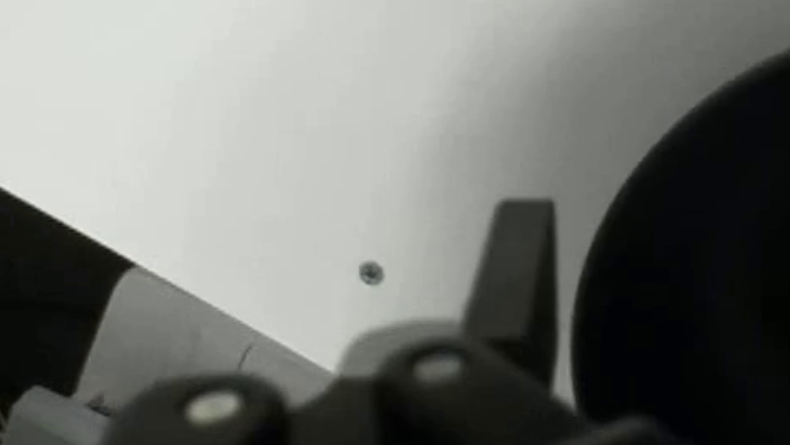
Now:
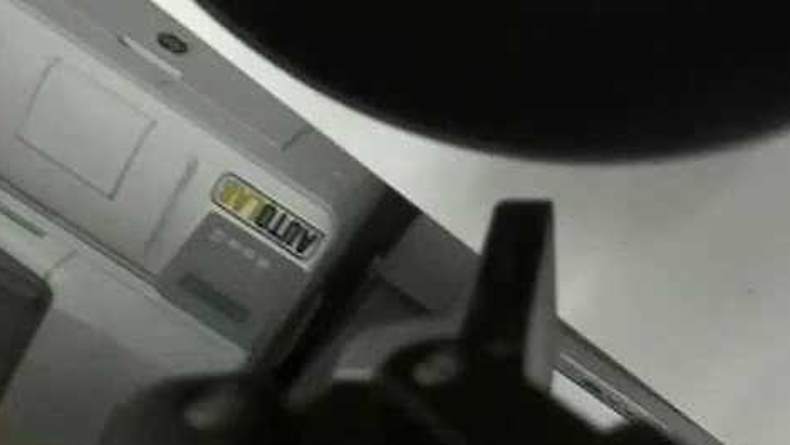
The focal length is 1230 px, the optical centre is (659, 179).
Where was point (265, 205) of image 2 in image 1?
out of view
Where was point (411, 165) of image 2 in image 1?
out of view
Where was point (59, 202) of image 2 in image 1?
out of view
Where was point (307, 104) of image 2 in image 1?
out of view
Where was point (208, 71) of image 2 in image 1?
hidden
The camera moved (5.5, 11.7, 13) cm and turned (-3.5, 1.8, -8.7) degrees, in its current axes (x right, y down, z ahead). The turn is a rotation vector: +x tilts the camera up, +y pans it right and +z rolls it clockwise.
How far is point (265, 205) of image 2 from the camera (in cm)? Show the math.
Match in image 1: out of view, so can't triangulate
Depth ≈ 97.2 cm
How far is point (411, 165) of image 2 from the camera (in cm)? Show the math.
Match in image 1: out of view, so can't triangulate
Depth ≈ 27.8 cm
